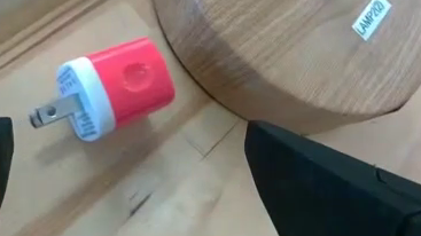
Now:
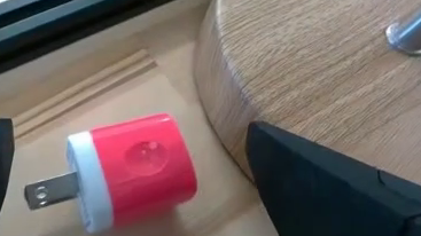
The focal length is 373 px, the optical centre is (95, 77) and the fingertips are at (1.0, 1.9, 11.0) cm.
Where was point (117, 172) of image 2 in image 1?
[116, 90]
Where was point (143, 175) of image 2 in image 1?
[136, 91]
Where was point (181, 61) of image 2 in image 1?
out of view
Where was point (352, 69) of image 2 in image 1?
out of view
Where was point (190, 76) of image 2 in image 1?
[149, 1]
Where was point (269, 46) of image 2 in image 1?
out of view
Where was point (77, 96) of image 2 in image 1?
[53, 23]
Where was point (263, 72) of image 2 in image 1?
[219, 0]
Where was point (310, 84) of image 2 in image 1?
[253, 9]
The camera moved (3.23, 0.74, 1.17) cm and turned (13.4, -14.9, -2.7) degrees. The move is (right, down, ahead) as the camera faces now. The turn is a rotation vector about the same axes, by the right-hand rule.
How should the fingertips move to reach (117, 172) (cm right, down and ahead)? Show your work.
Match in image 1: (116, 90)
Lens distortion: small
Without the rotation = (116, 90) rotated by (-13.4, 14.9, 2.7) degrees = (217, 187)
Shift in x = 217 - 117 = 100 px
Pixels from centre = 217 - 95 = 122 px
Depth = (focal length × move right - pixels from centre × move ahead) / shift = (373 × 3.23 - 122 × 1.17) / 100 = (1204.79 - 142.74) / 100 = 1062.05 / 100 = 10.6 cm
Right of the camera = (x - centre x) × depth / focal length = (117 - 95) × 10.6 / 373 = 0.6 cm
Down from the camera = (y - centre y) × depth / focal length = (172 - 77) × 10.6 / 373 = 2.7 cm
Offset = (right, down, depth) - fingertips = (0.6, 2.7, 10.6) - (1.0, 1.9, 11.0) = (-0.4, 0.8, -0.4) cm
Between the fingers? yes
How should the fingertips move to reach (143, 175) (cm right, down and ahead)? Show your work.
Match in image 1: (136, 91)
Lens distortion: small
Without the rotation = (136, 91) rotated by (-13.4, 14.9, 2.7) degrees = (241, 190)
Shift in x = 241 - 143 = 98 px
Pixels from centre = 241 - 95 = 146 px
Depth = (focal length × move right - pixels from centre × move ahead) / shift = (373 × 3.23 - 146 × 1.17) / 98 = (1204.79 - 170.82) / 98 = 1033.97 / 98 = 10.6 cm
Right of the camera = (x - centre x) × depth / focal length = (143 - 95) × 10.6 / 373 = 1.4 cm
Down from the camera = (y - centre y) × depth / focal length = (175 - 77) × 10.6 / 373 = 2.8 cm
Offset = (right, down, depth) - fingertips = (1.4, 2.8, 10.6) - (1.0, 1.9, 11.0) = (0.4, 0.9, -0.4) cm
Between the fingers? yes
